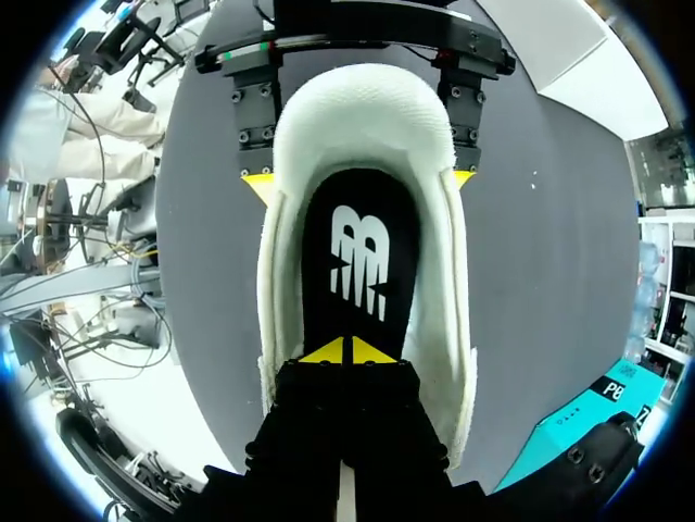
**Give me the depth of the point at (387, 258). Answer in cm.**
About 10.7 centimetres from the camera.

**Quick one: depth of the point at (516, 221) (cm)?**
Estimated at 15.0 centimetres.

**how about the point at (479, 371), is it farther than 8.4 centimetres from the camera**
Yes

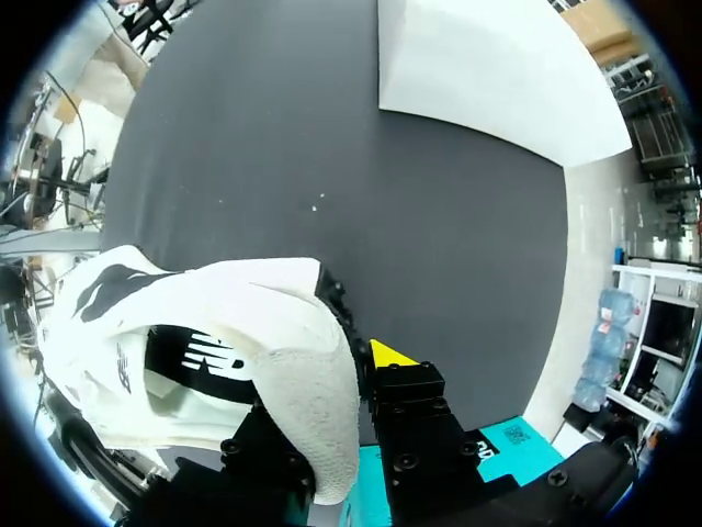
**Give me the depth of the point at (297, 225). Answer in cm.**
About 21.1 centimetres from the camera.

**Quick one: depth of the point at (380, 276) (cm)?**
Estimated at 21.9 centimetres.

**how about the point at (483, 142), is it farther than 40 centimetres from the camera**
No

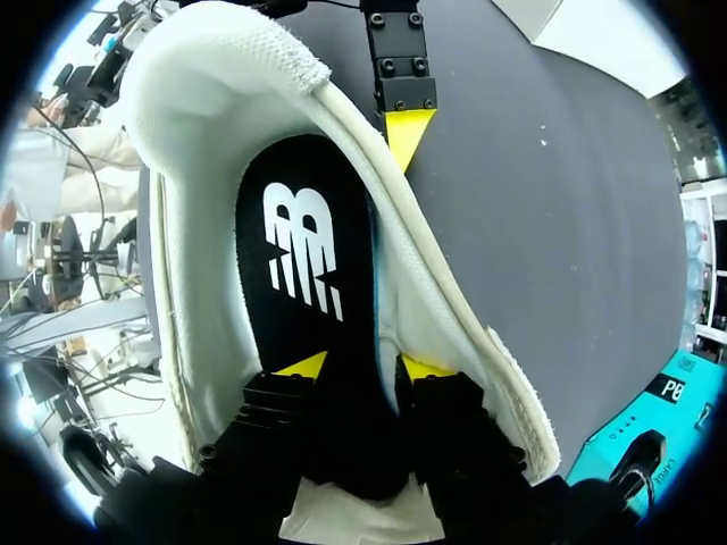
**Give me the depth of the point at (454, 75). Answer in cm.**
About 11.9 centimetres from the camera.

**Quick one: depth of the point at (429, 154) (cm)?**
Estimated at 12.4 centimetres.

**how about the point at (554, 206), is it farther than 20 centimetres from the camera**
No

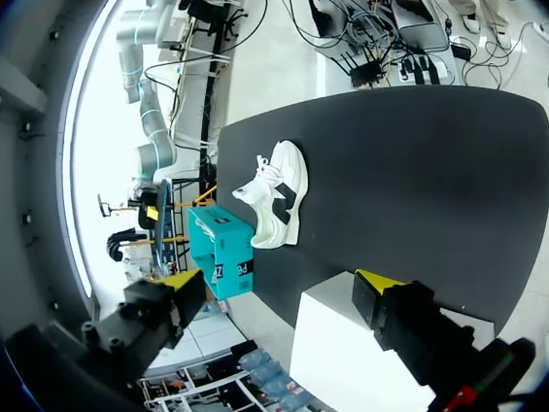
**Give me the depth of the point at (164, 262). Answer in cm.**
About 283.7 centimetres from the camera.

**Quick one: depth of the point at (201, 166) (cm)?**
Estimated at 336.0 centimetres.

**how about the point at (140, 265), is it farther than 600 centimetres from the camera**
No

